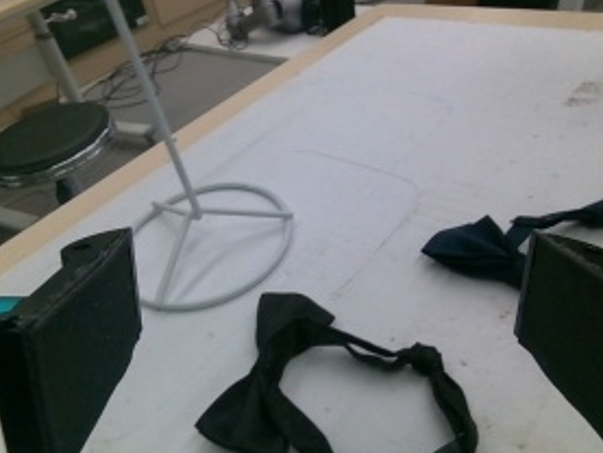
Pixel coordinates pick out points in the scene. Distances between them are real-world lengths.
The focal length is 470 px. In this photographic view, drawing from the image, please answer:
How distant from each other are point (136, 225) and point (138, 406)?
0.17 m

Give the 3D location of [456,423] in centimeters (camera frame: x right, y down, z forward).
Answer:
(7.1, 9.1, 21.9)

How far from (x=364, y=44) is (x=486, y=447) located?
1.658 ft

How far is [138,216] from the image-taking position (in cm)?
39.6

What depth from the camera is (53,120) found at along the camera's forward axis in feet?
3.75

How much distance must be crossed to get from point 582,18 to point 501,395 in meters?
0.54

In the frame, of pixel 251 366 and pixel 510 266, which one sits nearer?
pixel 251 366

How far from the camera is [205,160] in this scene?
0.45 m

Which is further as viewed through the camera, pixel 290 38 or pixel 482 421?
pixel 290 38

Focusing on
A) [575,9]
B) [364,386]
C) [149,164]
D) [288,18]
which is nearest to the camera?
[364,386]

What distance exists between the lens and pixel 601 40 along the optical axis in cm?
50.4

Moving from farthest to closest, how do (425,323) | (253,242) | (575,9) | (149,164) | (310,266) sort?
(575,9), (149,164), (253,242), (310,266), (425,323)

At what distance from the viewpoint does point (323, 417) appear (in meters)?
0.24

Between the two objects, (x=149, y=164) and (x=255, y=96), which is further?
(x=255, y=96)

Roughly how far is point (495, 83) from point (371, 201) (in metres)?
0.21

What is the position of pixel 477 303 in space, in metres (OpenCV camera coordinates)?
(0.102, 0.045, 0.277)

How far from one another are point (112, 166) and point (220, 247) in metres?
1.58

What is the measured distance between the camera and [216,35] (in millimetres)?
2643

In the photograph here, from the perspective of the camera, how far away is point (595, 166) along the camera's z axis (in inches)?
13.90

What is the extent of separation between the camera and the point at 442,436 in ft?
0.73

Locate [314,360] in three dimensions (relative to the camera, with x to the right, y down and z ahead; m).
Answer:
(0.007, 0.075, 0.265)

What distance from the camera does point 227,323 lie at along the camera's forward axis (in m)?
0.29

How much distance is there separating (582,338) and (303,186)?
0.32m
